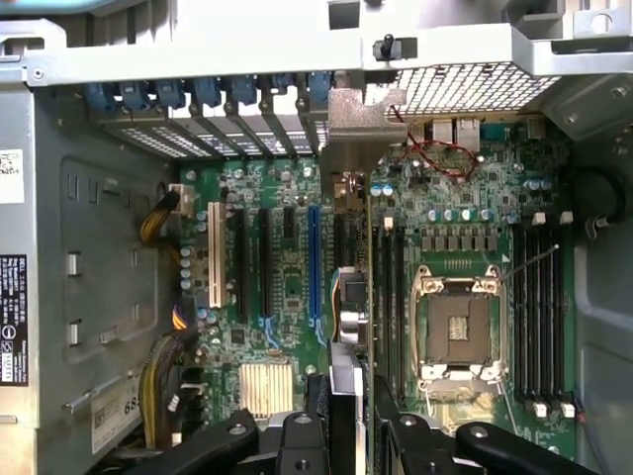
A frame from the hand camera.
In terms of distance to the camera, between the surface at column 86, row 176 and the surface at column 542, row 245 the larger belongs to the surface at column 542, row 245.
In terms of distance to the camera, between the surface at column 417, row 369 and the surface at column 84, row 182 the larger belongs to the surface at column 417, row 369.
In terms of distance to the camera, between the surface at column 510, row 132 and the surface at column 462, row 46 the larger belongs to the surface at column 510, row 132.
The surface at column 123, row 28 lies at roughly 35 cm from the camera.
